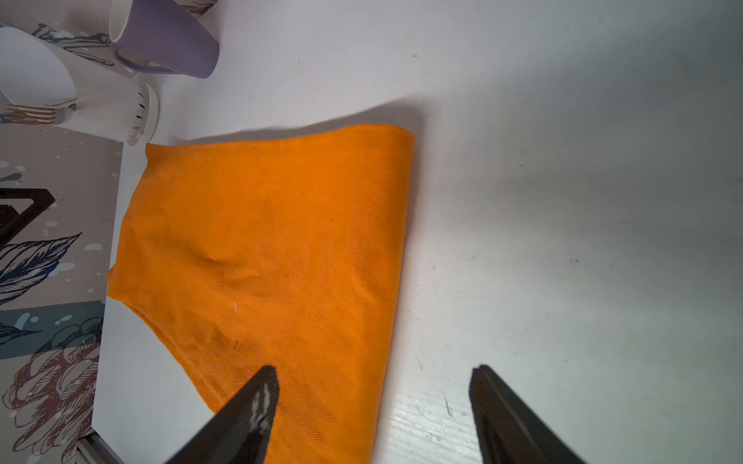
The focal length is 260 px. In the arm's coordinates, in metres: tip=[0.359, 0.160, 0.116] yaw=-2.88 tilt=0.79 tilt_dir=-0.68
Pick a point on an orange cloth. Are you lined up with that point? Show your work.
Orange cloth: pixel (256, 269)
Going straight down, the gripper lands at: (449, 326)
Error right in the image ≈ -0.193 m
Error up in the image ≈ 0.036 m
Image right, in the arm's axes = (cos(yaw), sin(yaw)) = (cos(-2.88), sin(-2.88)) = (-0.966, -0.259)
Image up, in the arm's axes = (-sin(yaw), cos(yaw)) = (0.259, -0.966)
Move = error right * image right + error up * image up = -0.193 * (-0.966, -0.259) + 0.036 * (0.259, -0.966) = (0.196, 0.015) m
New position = tip + move = (0.359, 0.160) + (0.196, 0.015) = (0.555, 0.175) m
Distance to move = sqrt(0.196^2 + 0.015^2) = 0.197 m
Lined up (within 0.02 m)? 0.197 >= 0.02, so no
